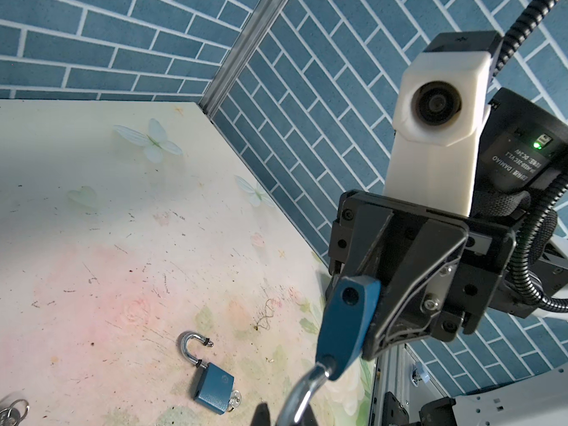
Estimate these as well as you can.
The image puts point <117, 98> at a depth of 53.5 centimeters.
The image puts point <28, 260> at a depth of 28.8 centimeters.
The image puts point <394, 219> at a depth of 14.5 centimeters.
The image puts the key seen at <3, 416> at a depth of 20.6 centimeters.
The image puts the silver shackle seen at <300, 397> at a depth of 8.0 centimeters.
